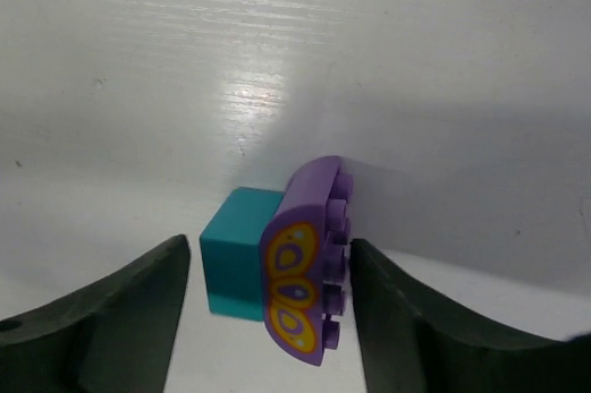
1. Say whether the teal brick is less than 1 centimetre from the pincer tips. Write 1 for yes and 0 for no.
0
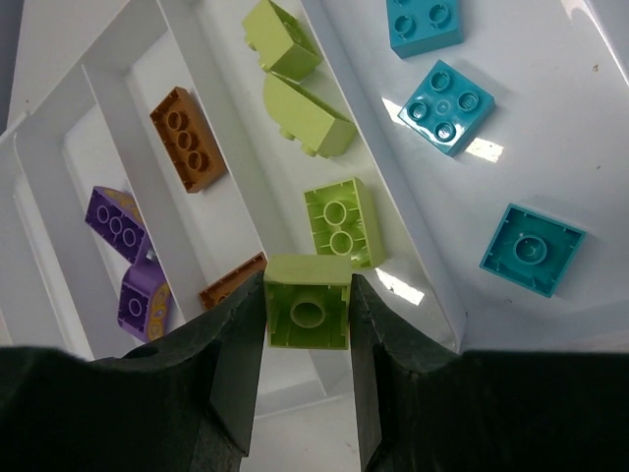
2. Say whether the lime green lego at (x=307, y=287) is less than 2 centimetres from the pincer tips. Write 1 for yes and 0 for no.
1
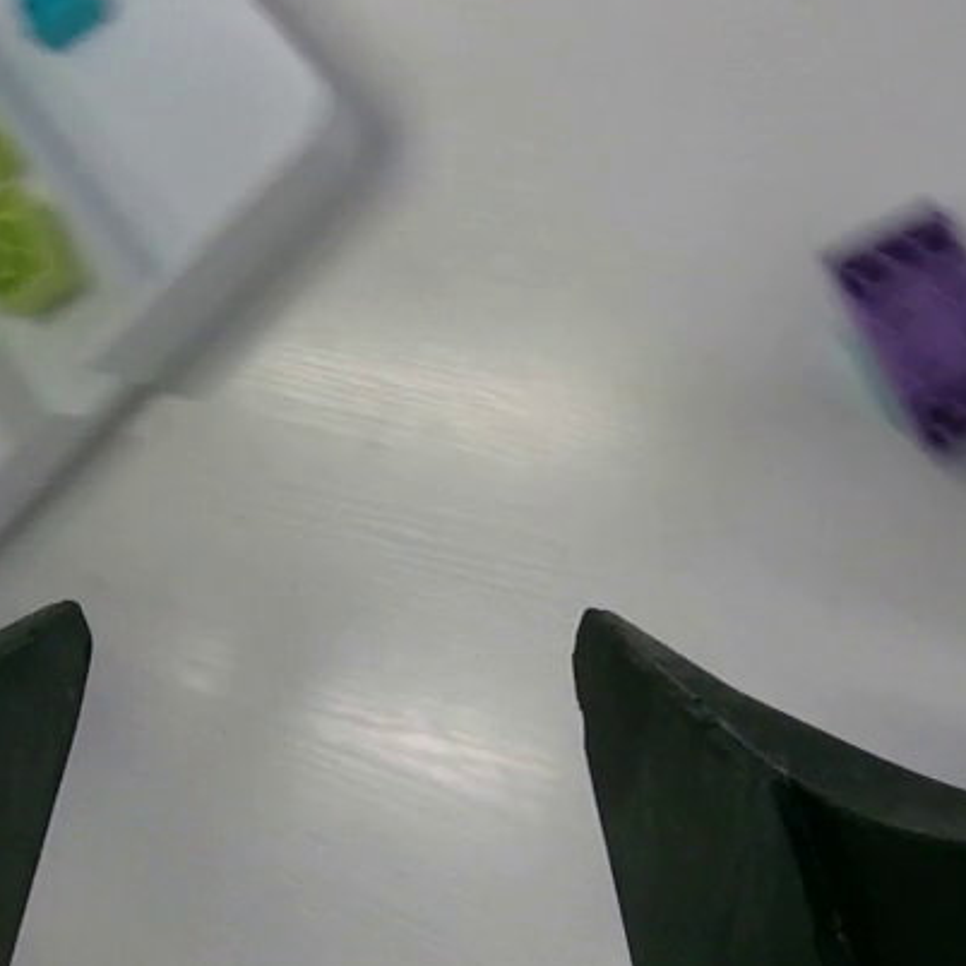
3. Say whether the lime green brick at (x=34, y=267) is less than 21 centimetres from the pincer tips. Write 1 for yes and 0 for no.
0
